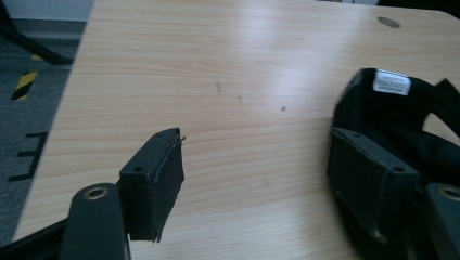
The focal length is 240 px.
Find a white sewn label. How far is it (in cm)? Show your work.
Position in the image: (392, 82)
Endpoints: (375, 79), (409, 86)
Size in the image = sqrt((409 - 375)^2 + (86 - 79)^2) = 35 px
Actual size ≈ 3.4 cm
Distance from the camera = focal length * actual size / size in the image = 240 * 3.4 / 35 = 23.3 cm
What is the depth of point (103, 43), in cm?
27.7
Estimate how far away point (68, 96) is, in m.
0.216
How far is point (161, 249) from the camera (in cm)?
14.8
